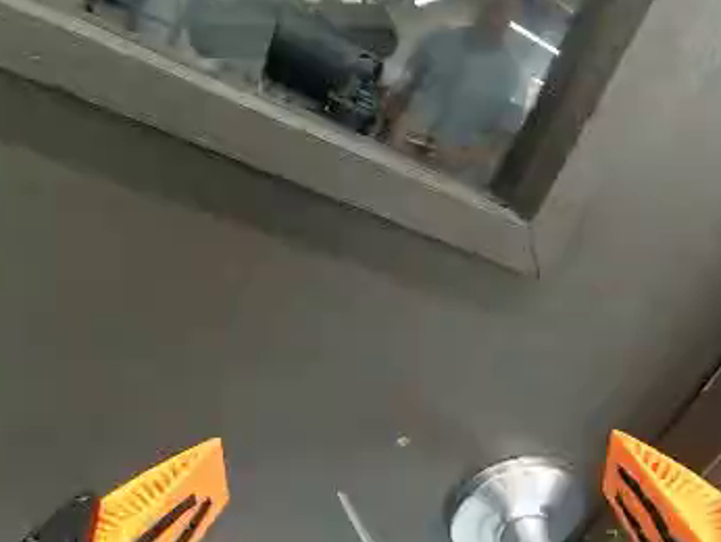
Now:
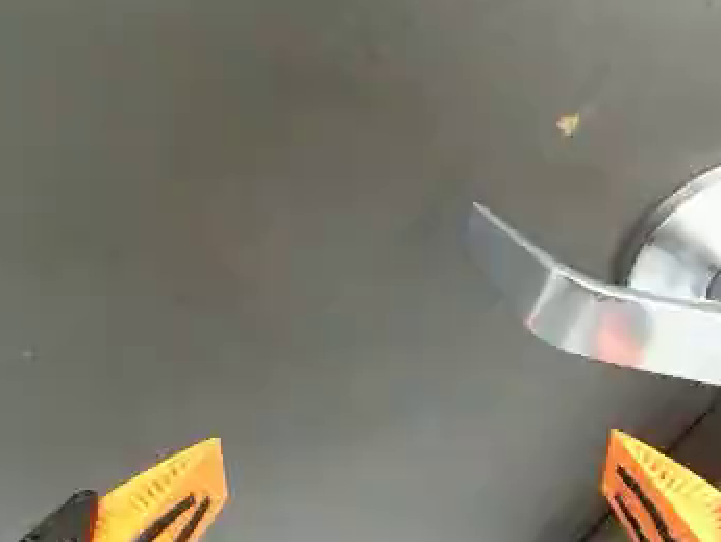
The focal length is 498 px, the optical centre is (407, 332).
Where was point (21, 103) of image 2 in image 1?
[34, 428]
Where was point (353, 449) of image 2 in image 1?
out of view
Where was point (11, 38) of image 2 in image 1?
[37, 396]
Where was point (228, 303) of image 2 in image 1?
hidden
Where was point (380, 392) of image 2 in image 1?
out of view
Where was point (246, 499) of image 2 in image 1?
out of view
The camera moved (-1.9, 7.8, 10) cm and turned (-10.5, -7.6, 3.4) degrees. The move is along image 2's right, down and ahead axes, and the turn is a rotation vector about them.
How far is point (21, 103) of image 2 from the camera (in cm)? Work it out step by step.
In image 1: (34, 428)
Lens distortion: small
With the camera's turn undone = (34, 428) rotated by (10.5, 7.6, -3.4) degrees = (137, 349)
Shift in y = 349 - 103 = 246 px
Pixels from centre = 349 - 332 = 17 px
Depth = (focal length * move down - pixels from centre * move ahead) / shift = (498 * 7.8 - 17 * 10) / 246 = (3884.4 - 170) / 246 = 3714.4 / 246 = 15.1 cm
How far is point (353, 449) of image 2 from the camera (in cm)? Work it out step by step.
In image 1: out of view, so can't triangulate
Estimated depth ≈ 26.5 cm
